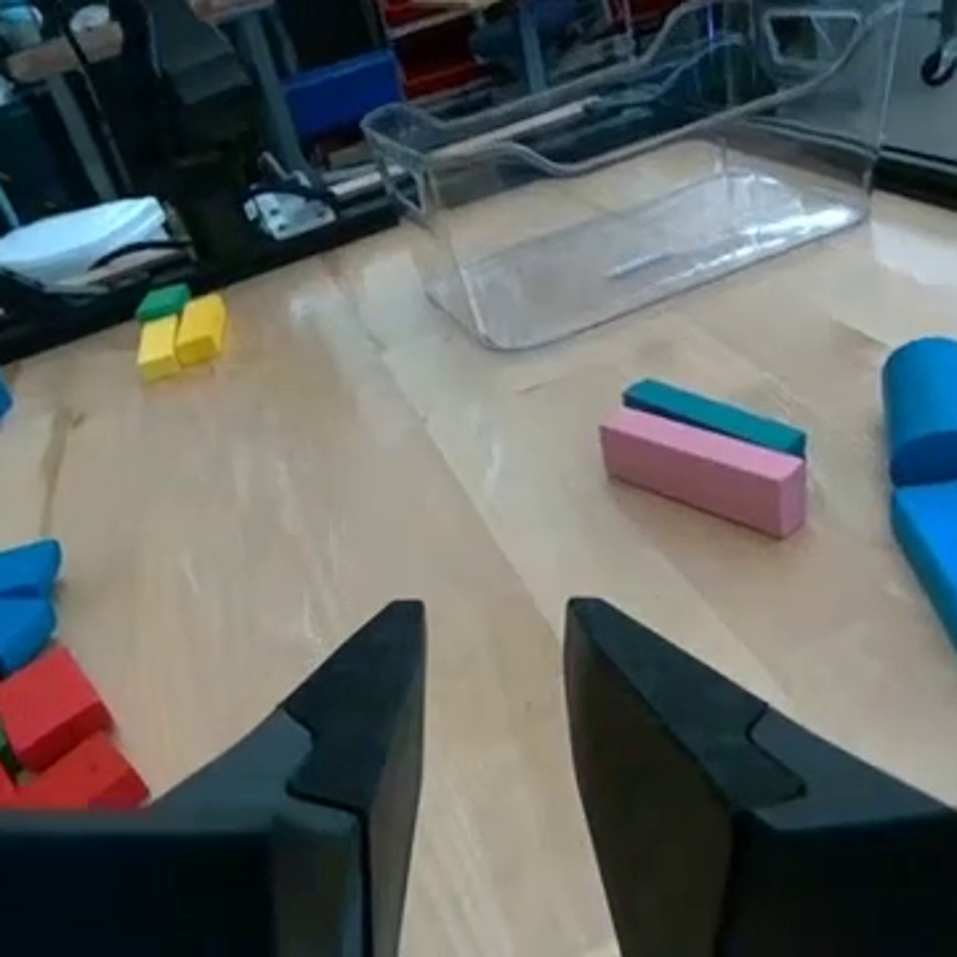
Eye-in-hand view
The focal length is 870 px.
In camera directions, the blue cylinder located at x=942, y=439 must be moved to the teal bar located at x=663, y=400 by 6.9 cm left, 1.8 cm up and 6.0 cm forward.
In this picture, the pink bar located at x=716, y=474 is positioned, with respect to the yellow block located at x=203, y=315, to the right.
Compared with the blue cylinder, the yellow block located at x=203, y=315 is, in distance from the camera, farther.
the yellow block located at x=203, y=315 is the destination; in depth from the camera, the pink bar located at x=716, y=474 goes farther
